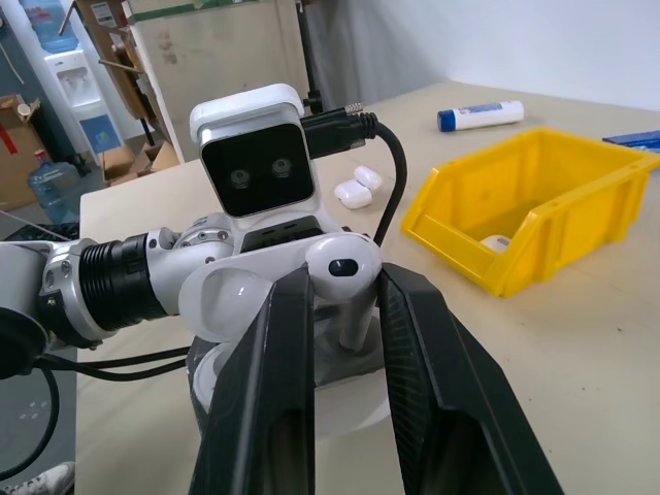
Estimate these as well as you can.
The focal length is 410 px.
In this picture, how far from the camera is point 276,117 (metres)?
Close to 0.156 m.
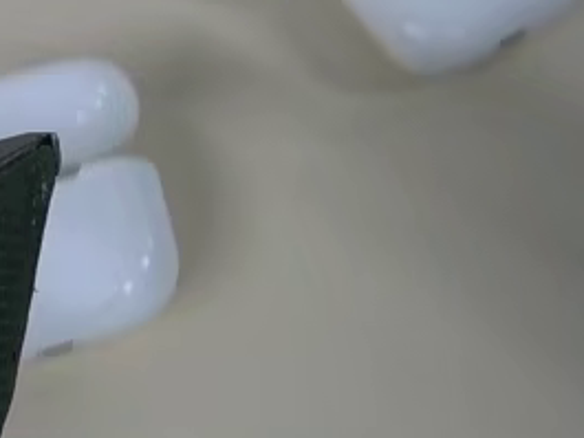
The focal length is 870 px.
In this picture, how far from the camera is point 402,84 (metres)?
Close to 0.198 m.
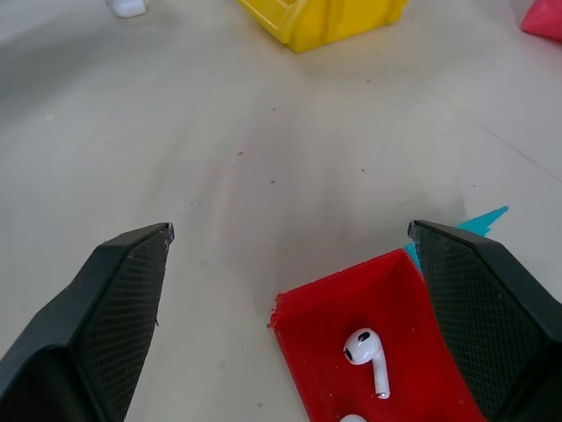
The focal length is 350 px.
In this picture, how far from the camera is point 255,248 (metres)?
Close to 0.209 m.
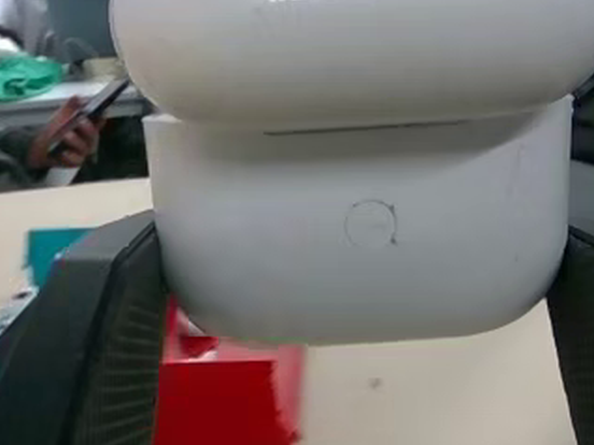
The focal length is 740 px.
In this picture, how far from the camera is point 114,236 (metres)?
Close to 0.091 m.
